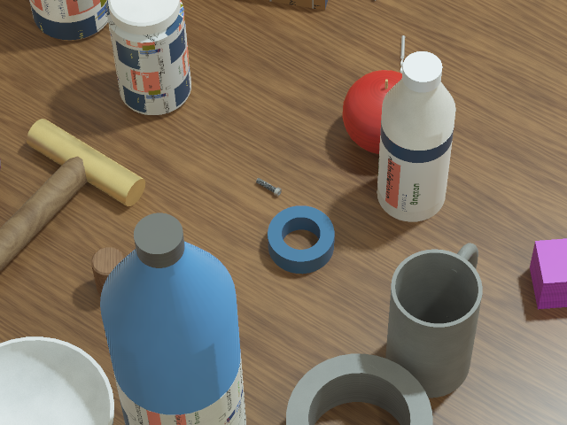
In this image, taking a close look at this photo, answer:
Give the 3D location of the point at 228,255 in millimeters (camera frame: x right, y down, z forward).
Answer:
(-46, 36, 1323)

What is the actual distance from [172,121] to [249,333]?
0.740ft

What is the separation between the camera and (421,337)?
117.1cm

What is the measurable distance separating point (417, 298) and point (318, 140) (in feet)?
0.69

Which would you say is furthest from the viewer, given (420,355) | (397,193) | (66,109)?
(66,109)

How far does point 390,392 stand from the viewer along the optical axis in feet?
3.98

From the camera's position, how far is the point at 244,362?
4.154 feet

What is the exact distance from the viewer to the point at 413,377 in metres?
1.20

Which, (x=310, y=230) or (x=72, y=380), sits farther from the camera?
(x=310, y=230)

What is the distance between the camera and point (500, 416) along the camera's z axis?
1.24m

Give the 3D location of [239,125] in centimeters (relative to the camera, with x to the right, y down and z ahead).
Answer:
(-3.9, -7.7, 139.8)

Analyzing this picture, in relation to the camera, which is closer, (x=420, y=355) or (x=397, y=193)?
(x=420, y=355)

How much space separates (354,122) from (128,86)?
0.658 ft

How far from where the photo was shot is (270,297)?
1.30m

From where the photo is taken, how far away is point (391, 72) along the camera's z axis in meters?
1.35

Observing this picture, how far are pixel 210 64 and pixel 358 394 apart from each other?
0.36 meters

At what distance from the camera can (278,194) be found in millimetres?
1354
